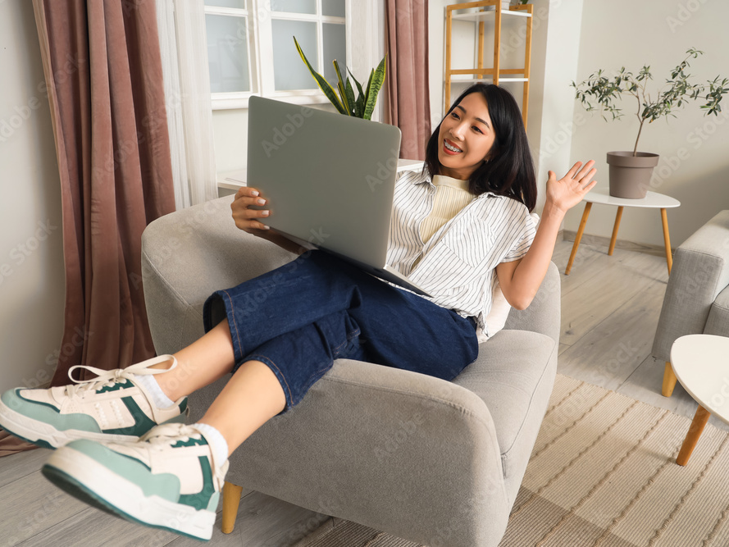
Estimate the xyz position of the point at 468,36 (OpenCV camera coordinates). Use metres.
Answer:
(0.60, -1.36, 3.31)

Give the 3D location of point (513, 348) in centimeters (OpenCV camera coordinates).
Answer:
(36, 18, 137)

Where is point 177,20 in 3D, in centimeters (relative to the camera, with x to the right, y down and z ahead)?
(-62, -84, 188)

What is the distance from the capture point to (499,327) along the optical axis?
1.45m

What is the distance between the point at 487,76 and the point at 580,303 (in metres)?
1.40

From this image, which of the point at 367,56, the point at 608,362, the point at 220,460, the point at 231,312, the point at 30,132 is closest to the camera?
the point at 220,460

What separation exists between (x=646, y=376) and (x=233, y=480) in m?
1.57

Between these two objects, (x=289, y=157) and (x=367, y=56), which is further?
(x=367, y=56)

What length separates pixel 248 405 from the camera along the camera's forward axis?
908mm

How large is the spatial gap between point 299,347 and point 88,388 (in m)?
0.34

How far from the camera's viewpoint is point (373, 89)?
2305mm

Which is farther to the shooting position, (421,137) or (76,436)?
(421,137)

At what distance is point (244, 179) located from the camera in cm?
208

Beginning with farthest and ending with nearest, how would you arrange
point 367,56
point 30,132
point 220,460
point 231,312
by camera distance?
1. point 367,56
2. point 30,132
3. point 231,312
4. point 220,460

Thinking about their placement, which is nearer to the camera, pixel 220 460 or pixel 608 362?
pixel 220 460

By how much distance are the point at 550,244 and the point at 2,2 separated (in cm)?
160

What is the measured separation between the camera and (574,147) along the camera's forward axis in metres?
3.67

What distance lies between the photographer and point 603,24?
3.37 metres

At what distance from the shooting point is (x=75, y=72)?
166cm

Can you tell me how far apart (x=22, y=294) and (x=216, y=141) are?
2.91ft

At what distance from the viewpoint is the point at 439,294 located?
4.39 feet

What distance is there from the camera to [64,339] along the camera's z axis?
5.89ft

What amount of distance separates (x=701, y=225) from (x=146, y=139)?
296 cm
